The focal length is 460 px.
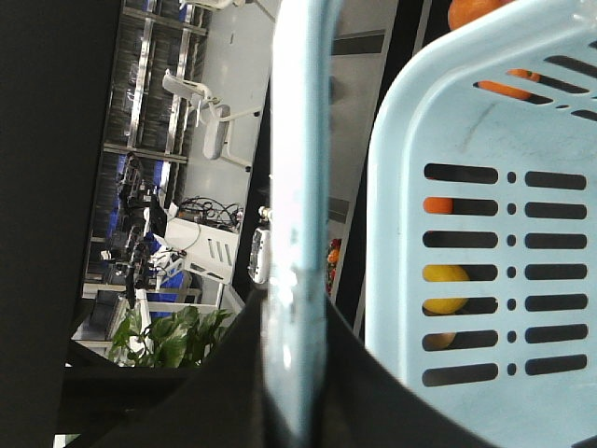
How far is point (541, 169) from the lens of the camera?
0.852 feet

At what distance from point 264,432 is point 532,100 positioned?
0.729 ft

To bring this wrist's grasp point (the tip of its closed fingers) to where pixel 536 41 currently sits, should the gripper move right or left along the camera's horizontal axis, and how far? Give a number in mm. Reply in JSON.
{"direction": "right", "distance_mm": 90}

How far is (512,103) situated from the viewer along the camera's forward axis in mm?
225

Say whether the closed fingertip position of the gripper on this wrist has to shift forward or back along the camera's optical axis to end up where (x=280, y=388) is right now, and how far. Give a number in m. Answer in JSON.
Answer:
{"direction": "back", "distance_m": 0.039}

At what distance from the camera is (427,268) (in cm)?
24.1

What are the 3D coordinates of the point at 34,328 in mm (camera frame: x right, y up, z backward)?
(-211, -103, -387)

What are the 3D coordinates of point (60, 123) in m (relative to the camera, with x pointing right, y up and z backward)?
(-0.176, 0.062, -0.360)

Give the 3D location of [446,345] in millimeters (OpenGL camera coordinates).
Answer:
(82, -74, -242)

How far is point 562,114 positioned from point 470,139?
0.047 metres

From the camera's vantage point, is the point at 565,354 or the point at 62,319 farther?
the point at 62,319

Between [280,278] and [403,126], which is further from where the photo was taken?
[403,126]

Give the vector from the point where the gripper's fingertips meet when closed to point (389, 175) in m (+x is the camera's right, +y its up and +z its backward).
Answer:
(0.049, 0.044, -0.105)

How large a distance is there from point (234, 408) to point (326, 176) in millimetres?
41

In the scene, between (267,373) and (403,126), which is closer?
(267,373)

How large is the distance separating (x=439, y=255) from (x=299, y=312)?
168 mm

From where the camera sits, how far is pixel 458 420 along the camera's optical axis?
0.769 ft

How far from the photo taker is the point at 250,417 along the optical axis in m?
0.065

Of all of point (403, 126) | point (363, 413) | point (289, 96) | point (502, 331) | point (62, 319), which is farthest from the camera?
point (62, 319)

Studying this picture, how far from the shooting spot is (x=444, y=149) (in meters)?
0.233

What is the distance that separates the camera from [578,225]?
10.61 inches

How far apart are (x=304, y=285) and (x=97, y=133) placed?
34.5 cm

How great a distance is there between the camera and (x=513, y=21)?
165mm

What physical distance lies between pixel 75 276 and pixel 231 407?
376 millimetres

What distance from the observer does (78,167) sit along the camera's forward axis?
1.244 feet

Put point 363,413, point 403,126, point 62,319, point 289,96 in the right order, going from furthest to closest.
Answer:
point 62,319, point 403,126, point 289,96, point 363,413

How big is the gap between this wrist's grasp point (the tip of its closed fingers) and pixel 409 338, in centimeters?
12.8
